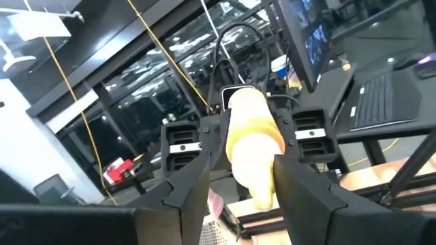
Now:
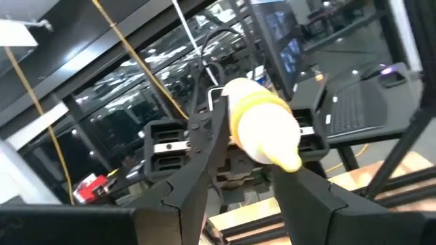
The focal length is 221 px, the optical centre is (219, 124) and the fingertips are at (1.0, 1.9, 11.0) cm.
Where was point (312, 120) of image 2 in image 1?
[324, 121]
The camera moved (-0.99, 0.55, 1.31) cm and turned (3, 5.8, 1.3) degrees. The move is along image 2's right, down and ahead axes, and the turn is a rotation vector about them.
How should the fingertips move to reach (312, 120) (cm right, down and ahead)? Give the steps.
In image 1: (324, 121)
Lens distortion: small
With the camera's turn undone = (324, 121) rotated by (-3, -5.8, -1.3) degrees = (298, 130)
Shift in x = 298 − 312 = -14 px
Pixels from centre = 298 − 219 = 79 px
Depth = (focal length × move right − pixels from centre × move ahead) / shift = (221 × (-0.99) − 79 × 1.31) / (-14) = (-218.79 − 103.49) / (-14) = -322.28 / (-14) = 23.0 cm
Right of the camera = (x − centre x) × depth / focal length = (312 − 219) × 23.0 / 221 = 9.7 cm
Down from the camera = (y − centre y) × depth / focal length = (120 − 124) × 23.0 / 221 = -0.4 cm
Offset = (right, down, depth) − fingertips = (9.7, -0.4, 23.0) − (1.0, 1.9, 11.0) = (8.7, -2.3, 12.0) cm
Between the fingers? no
